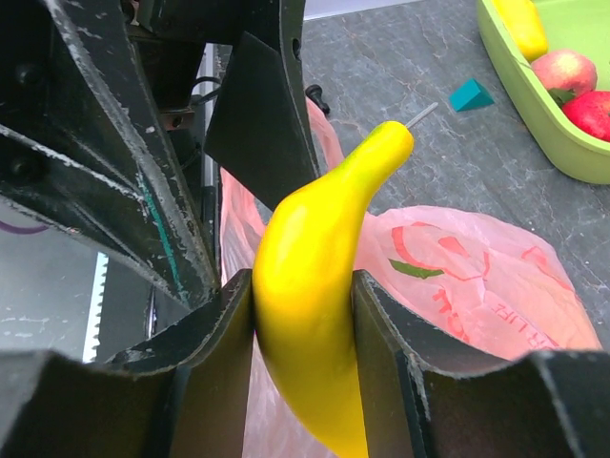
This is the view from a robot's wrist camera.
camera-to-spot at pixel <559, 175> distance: 43 cm
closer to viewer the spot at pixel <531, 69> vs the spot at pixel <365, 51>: the spot at pixel <531, 69>
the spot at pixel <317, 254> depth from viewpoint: 12 cm
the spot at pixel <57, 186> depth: 13 cm
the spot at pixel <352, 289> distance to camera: 13 cm
